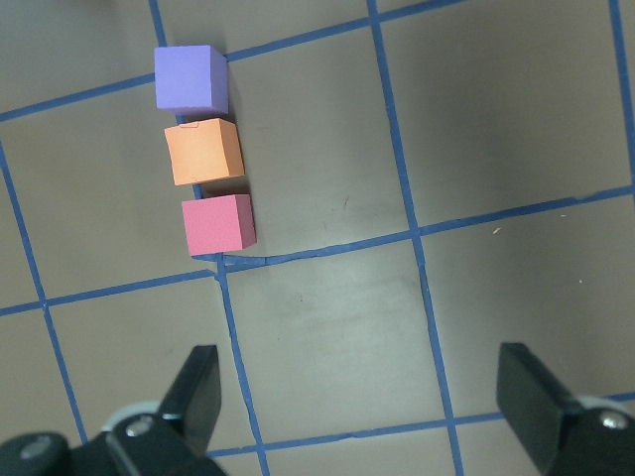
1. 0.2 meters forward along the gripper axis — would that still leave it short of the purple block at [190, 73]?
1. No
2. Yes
2
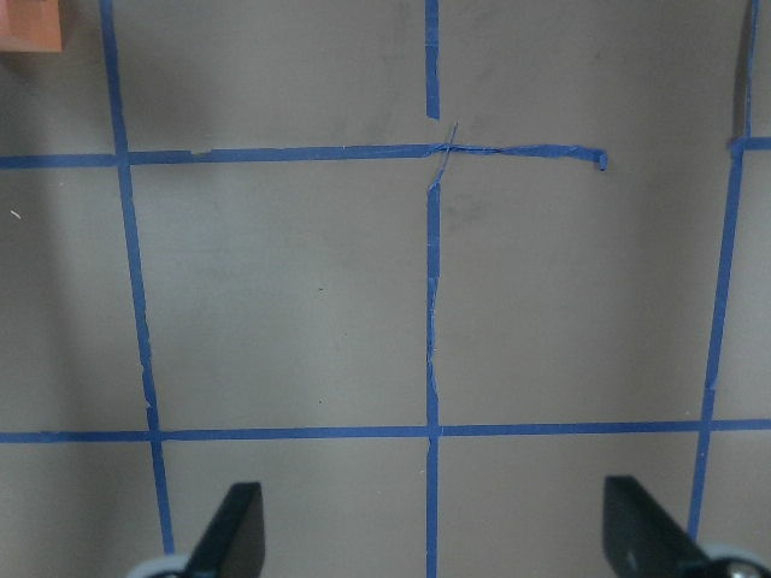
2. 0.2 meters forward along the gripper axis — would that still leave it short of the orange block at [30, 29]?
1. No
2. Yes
2
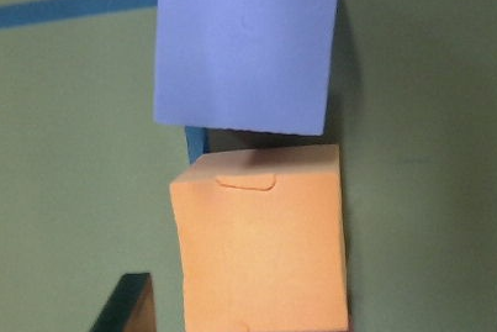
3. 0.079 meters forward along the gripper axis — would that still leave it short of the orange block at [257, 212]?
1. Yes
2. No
2
